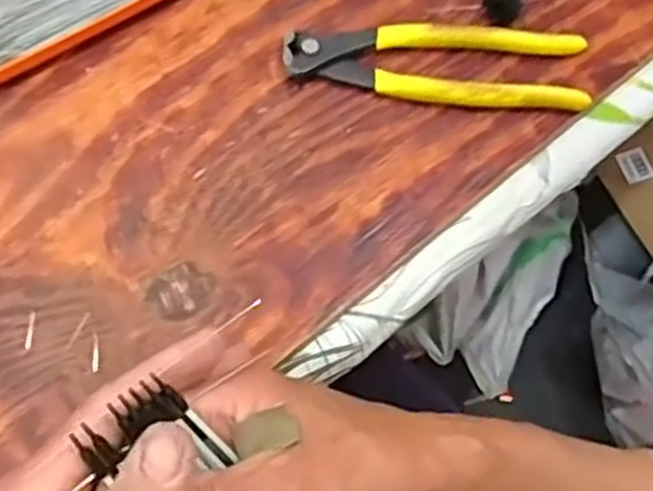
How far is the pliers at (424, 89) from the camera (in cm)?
42.5
